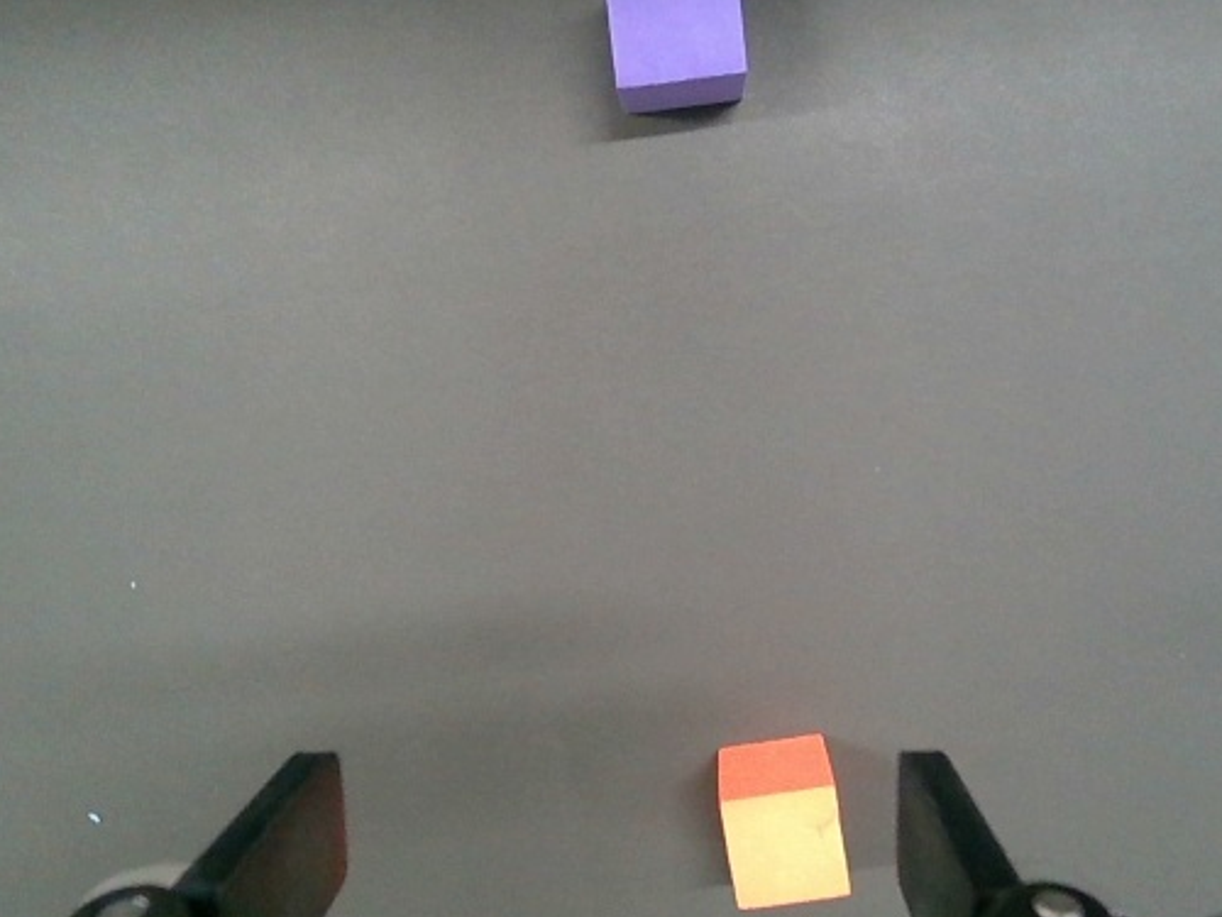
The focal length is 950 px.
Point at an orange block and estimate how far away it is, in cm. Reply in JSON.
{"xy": [773, 783], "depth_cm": 50.0}
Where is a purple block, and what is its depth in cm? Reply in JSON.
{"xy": [675, 18], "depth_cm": 43.5}
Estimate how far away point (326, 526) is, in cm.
53.8
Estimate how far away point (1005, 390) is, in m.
0.507
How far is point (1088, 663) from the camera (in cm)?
52.8
